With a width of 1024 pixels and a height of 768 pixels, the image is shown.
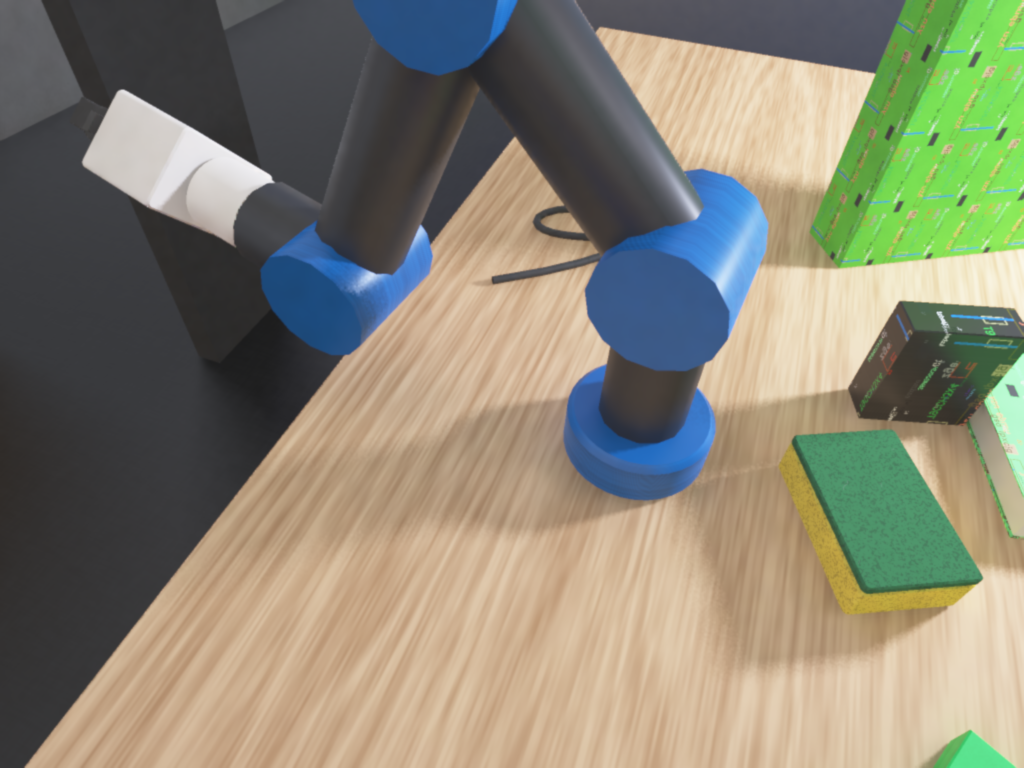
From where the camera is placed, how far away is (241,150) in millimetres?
1359

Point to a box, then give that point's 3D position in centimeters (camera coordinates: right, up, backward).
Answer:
(936, 362), at (26.4, 1.3, -42.2)

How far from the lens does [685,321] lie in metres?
0.31

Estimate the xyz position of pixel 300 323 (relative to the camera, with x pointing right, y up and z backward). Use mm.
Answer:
(-126, 36, -404)

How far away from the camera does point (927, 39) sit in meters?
0.46

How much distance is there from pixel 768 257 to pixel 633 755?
0.42 m

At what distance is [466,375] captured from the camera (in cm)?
48.2

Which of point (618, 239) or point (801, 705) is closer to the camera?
point (618, 239)

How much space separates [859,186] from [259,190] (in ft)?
1.48

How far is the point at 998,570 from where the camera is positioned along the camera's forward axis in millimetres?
391

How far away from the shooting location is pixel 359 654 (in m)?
0.35

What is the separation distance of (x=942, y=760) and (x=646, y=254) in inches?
10.70

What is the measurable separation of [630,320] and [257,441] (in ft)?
3.85

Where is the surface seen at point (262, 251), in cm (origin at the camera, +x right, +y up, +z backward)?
(-14.9, 7.9, -40.5)

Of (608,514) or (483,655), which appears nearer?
(483,655)

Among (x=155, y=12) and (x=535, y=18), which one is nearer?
(x=535, y=18)

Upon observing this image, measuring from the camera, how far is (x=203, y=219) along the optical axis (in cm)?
42.6

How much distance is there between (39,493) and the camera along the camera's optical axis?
125.3cm
